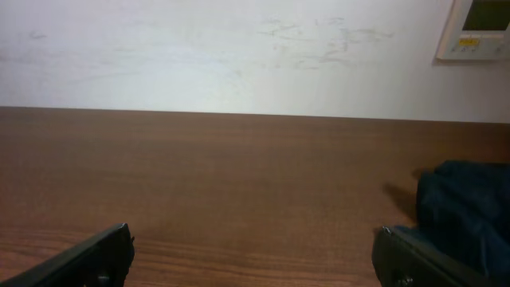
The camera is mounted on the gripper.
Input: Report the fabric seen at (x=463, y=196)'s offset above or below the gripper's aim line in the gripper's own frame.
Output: 11.0 cm down.
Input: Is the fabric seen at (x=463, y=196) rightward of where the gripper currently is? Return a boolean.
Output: True
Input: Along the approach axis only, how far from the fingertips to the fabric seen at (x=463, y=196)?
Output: 17.6 cm.
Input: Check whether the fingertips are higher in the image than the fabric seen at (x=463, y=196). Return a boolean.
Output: False.
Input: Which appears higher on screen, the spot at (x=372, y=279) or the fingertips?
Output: The fingertips.
